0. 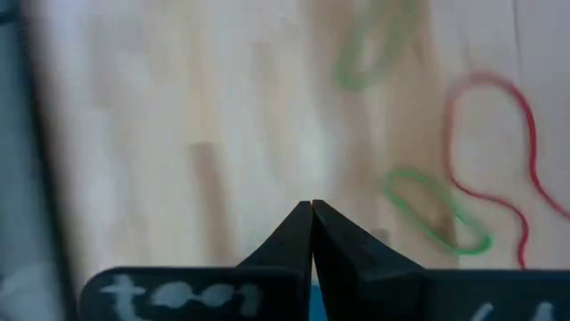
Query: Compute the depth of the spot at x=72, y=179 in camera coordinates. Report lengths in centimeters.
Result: 32.1 cm.
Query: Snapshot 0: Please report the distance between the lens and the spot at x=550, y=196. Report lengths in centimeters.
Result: 16.8 cm.
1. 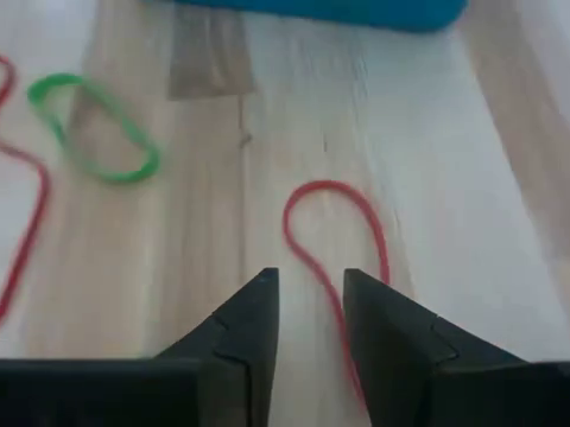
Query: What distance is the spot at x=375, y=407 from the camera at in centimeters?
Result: 8.2 cm.
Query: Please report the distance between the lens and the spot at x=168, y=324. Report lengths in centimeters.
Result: 12.8 cm.
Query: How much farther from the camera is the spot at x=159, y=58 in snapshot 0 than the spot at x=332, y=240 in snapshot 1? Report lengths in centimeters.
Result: 12.4 cm.
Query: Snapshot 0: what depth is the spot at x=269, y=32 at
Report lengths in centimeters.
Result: 22.2 cm.
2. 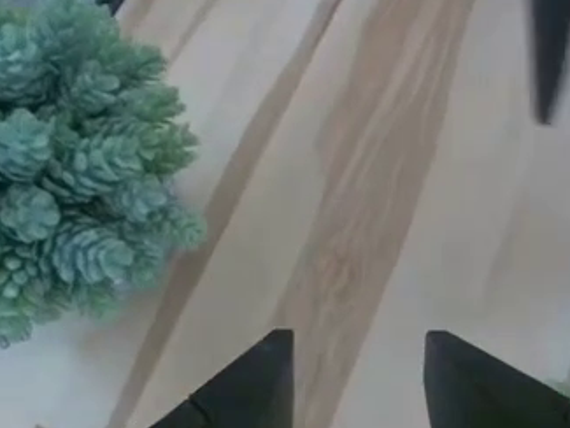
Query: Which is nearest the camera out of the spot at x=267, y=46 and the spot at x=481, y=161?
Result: The spot at x=481, y=161.
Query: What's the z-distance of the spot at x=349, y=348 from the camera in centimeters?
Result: 26.1 cm.
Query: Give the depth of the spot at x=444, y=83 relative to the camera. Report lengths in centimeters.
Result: 31.4 cm.
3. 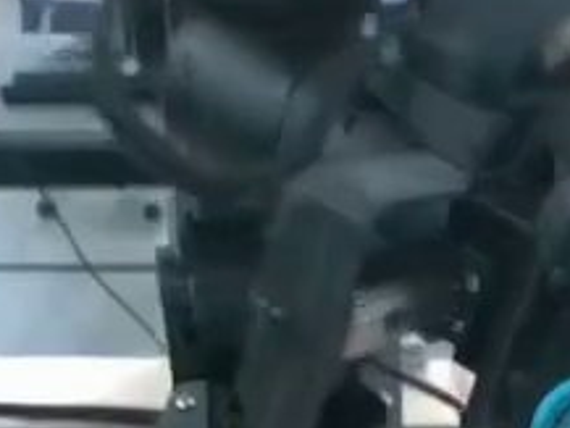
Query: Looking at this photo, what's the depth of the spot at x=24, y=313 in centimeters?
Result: 271.8 cm.
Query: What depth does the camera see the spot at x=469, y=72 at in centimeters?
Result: 20.7 cm.
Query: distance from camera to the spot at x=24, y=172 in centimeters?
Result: 85.9 cm.
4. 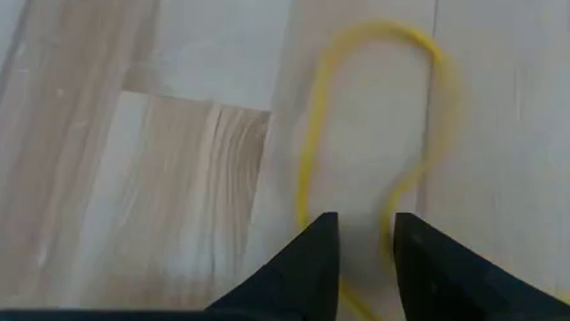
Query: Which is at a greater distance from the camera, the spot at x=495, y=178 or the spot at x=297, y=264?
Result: The spot at x=495, y=178.
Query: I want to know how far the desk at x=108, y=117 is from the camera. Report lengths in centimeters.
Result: 12.0 cm.
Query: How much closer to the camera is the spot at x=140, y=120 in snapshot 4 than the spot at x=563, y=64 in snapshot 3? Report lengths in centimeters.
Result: 8.1 cm.
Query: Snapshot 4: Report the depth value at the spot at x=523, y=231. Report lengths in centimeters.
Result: 10.3 cm.
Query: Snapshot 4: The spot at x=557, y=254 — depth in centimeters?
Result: 10.1 cm.
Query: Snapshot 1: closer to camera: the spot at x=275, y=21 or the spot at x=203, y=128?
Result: The spot at x=203, y=128.
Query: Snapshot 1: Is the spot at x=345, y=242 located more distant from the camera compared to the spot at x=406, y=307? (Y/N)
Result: Y.
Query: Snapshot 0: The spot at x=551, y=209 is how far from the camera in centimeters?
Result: 16.8 cm.
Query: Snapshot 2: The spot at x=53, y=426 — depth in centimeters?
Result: 27.3 cm.
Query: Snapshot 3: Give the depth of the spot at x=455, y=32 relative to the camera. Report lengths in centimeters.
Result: 20.8 cm.
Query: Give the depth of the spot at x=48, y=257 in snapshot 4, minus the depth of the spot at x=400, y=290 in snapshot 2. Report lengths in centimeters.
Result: -15.5 cm.
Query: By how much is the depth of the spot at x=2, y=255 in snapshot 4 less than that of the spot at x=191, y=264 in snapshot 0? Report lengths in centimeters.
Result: 15.6 cm.
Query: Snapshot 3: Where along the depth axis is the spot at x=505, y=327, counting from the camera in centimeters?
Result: 17.2 cm.
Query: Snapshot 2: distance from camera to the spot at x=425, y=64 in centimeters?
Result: 32.2 cm.
